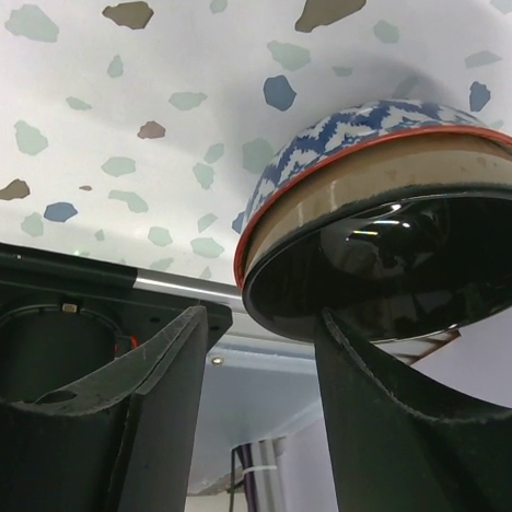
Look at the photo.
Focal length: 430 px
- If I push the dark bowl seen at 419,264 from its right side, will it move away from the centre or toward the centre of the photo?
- Toward the centre
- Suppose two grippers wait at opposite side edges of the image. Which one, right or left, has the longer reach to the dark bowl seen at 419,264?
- Left
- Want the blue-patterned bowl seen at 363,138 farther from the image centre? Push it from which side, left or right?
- Left
